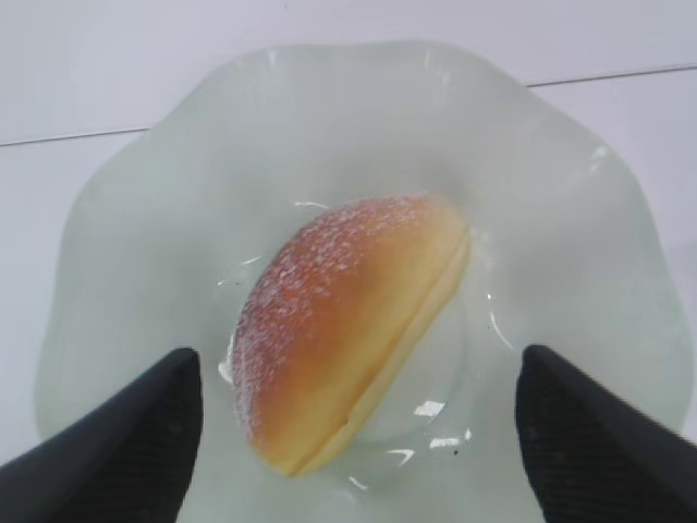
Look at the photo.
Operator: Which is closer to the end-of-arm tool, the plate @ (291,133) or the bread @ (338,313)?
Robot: bread
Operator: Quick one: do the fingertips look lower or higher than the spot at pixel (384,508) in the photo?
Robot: higher
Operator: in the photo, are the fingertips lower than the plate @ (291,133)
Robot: yes
